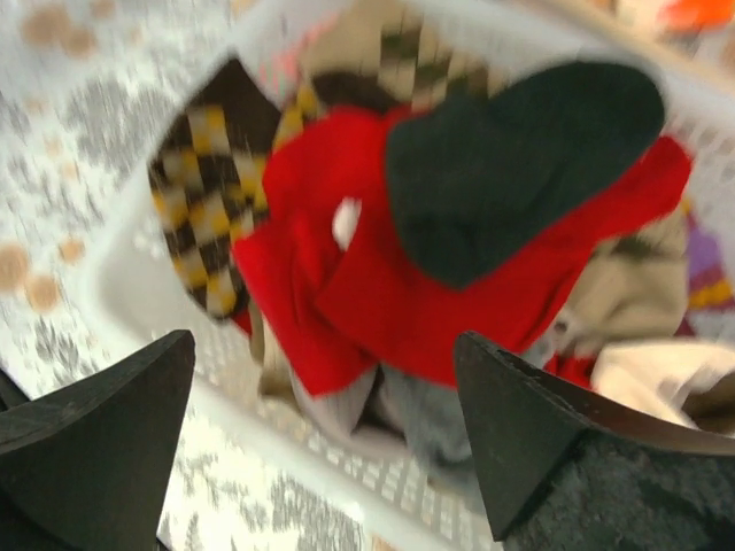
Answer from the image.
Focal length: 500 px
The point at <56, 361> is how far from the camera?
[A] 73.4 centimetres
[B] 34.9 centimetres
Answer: B
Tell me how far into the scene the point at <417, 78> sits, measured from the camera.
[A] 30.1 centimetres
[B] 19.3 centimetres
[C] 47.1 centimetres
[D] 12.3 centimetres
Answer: A
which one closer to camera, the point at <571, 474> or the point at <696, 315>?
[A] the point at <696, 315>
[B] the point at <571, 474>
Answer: B
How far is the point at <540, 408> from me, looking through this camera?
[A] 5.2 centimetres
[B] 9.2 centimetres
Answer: B
